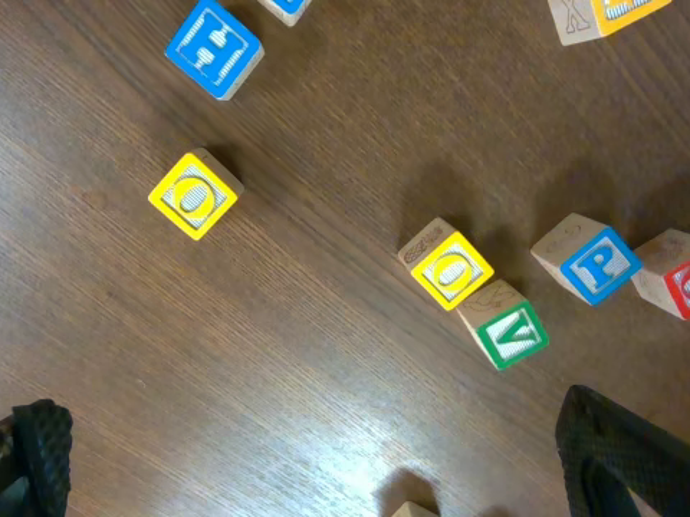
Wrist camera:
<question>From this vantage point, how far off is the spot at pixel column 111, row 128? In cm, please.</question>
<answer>Approximately 22.2 cm.</answer>
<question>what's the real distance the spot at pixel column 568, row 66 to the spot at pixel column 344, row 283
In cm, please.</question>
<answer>15.5 cm</answer>
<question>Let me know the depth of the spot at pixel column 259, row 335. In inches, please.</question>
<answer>Approximately 10.4 in.</answer>
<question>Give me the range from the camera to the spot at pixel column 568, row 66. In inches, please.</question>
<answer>9.3 in.</answer>
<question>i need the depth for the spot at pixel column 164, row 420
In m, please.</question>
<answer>Maybe 0.276 m.</answer>
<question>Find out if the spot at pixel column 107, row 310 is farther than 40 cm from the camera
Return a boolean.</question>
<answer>False</answer>
